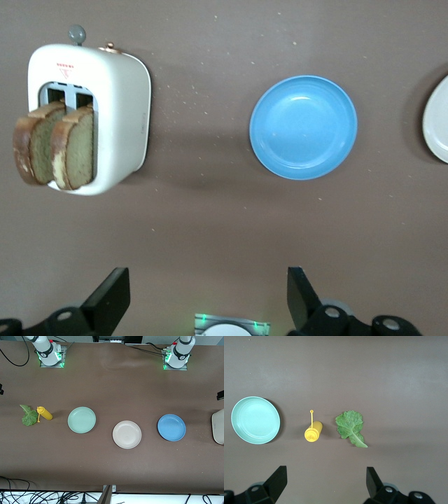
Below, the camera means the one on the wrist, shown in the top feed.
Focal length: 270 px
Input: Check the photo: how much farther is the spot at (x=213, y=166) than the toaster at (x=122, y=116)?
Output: Compared with the toaster at (x=122, y=116), the spot at (x=213, y=166) is farther from the lens by 15.7 centimetres.
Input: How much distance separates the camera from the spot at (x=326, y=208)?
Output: The photo places the spot at (x=326, y=208) at a depth of 58.6 centimetres.
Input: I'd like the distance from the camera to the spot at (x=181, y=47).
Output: The distance from the camera to the spot at (x=181, y=47) is 50.1 centimetres.
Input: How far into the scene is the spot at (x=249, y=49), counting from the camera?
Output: Along the camera's viewing axis, the spot at (x=249, y=49) is 49.6 centimetres out.
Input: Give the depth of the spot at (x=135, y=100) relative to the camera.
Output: The camera is separated from the spot at (x=135, y=100) by 45.3 centimetres.
